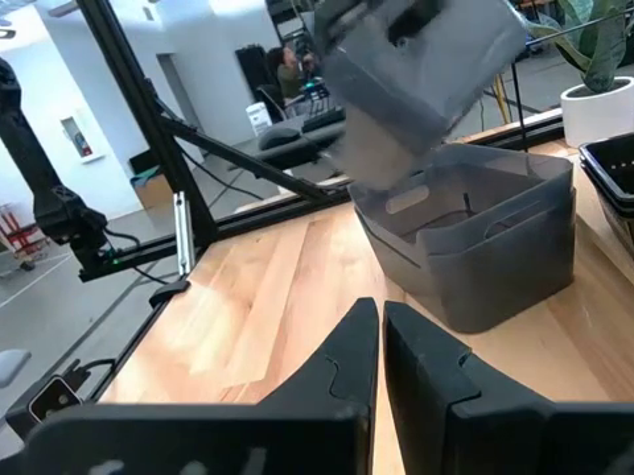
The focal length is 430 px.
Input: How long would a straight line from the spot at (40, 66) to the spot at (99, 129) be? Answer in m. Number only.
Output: 0.729
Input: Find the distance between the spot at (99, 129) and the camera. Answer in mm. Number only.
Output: 4406
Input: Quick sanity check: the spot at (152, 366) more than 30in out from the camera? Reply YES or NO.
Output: NO
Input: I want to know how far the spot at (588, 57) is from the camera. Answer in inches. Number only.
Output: 22.0
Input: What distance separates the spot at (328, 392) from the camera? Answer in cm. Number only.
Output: 6.0
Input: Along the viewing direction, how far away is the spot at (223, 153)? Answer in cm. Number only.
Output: 74.8
